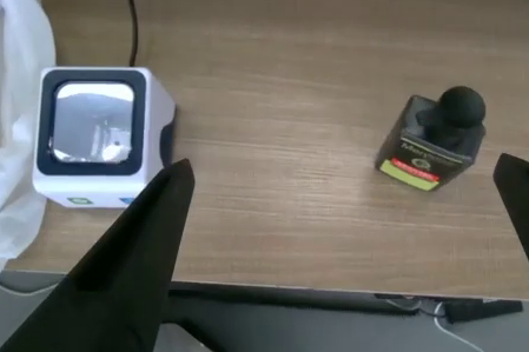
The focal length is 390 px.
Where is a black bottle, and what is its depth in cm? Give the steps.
Position in the image: (429, 150)
Endpoints: (400, 117), (476, 155)
Apparent span = √((476 - 400)² + (155 - 117)²) = 85 px
Real span ≈ 6.2 cm
Distance from the camera = focal length · real span / apparent span = 390 · 6.2 / 85 = 28.4 cm
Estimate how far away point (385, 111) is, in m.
0.40
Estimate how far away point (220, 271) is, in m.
0.35
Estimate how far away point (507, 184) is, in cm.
11.3
